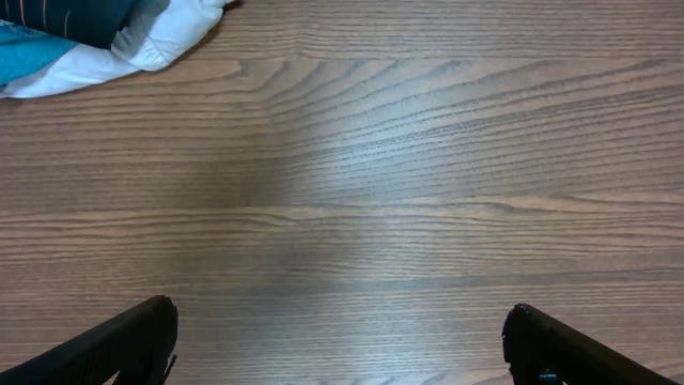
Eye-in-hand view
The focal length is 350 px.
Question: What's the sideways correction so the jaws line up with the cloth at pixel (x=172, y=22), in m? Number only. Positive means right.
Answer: -0.121

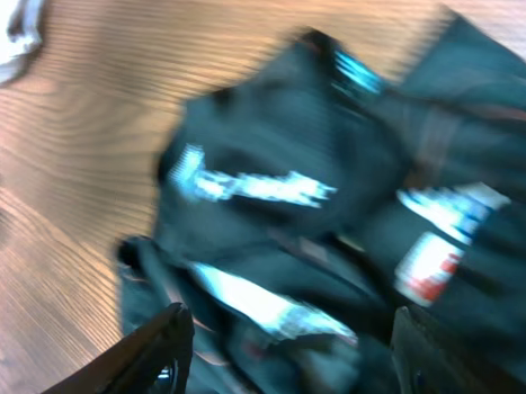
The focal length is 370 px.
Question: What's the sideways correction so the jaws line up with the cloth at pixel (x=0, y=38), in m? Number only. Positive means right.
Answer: -0.259

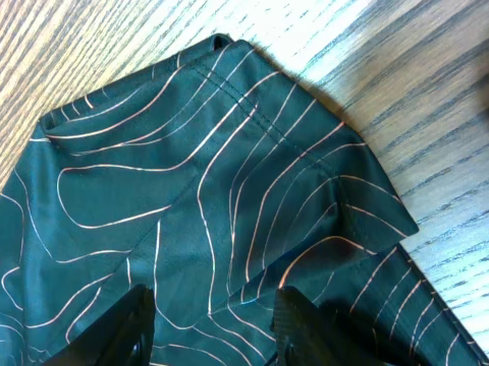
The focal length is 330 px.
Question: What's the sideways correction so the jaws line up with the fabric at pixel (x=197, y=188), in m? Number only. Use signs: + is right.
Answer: -0.007

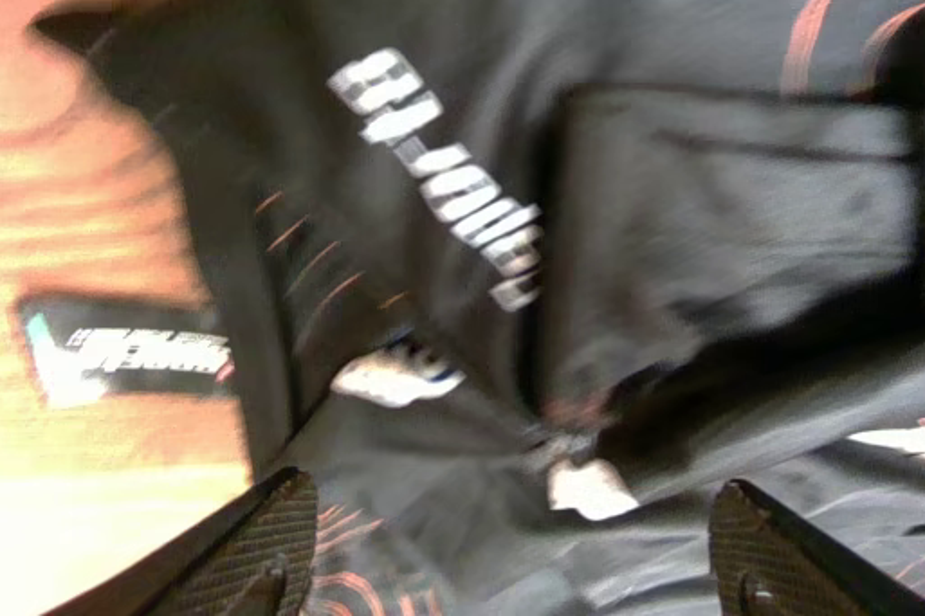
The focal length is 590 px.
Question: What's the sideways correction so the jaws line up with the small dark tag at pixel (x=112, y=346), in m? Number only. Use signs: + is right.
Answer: -0.098

